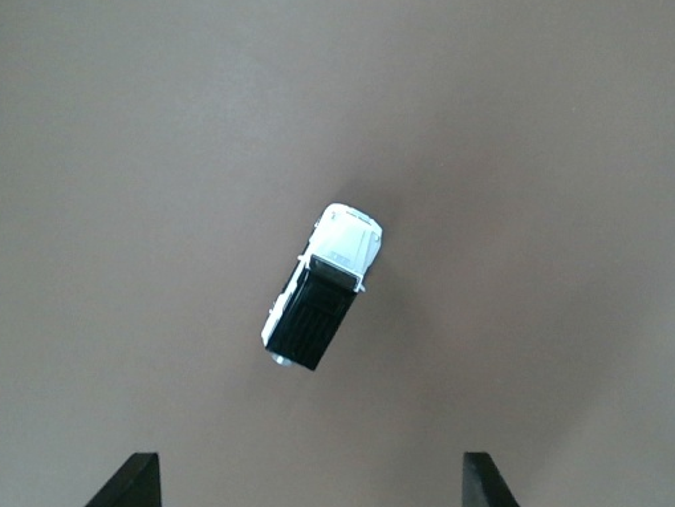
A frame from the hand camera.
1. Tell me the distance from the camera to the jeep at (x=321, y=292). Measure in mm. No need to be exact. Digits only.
382
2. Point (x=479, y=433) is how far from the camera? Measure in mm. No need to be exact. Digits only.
465
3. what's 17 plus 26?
17 plus 26 is 43.
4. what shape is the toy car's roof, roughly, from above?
it's roughly rectangular.
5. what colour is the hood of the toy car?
the hood is white.
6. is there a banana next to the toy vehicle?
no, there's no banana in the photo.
